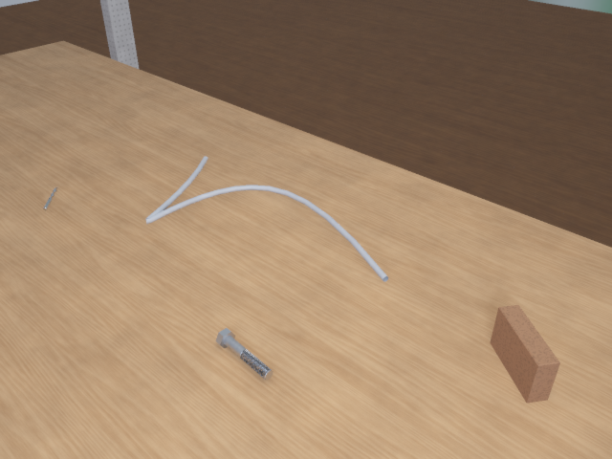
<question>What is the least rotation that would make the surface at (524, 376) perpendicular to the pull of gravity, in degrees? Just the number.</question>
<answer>90</answer>
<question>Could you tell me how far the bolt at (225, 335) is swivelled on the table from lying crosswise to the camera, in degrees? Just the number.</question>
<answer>47</answer>
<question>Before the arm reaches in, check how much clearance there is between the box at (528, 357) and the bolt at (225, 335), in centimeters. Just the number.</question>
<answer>20.4</answer>
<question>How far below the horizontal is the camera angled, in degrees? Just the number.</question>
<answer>34</answer>
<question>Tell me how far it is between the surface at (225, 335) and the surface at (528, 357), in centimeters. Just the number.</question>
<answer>26.1</answer>
